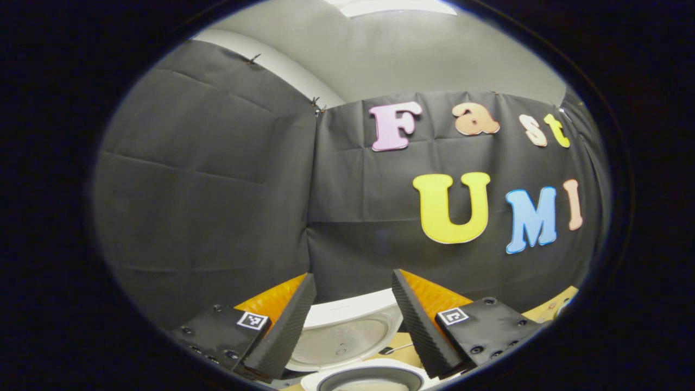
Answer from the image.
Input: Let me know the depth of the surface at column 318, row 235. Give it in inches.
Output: Estimated at 33.5 inches.
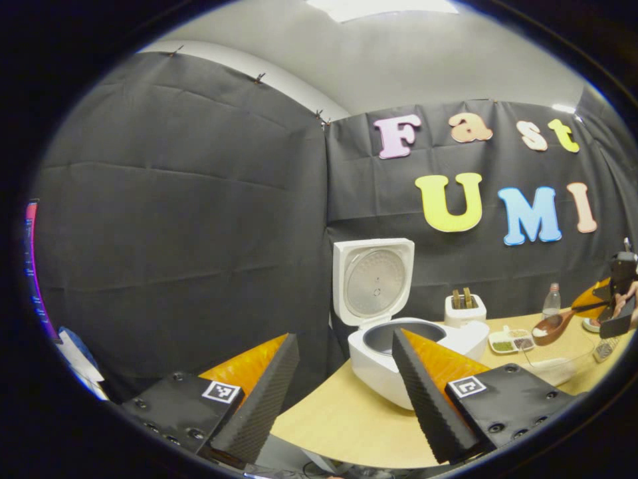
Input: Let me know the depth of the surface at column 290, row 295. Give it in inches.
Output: Estimated at 40.0 inches.
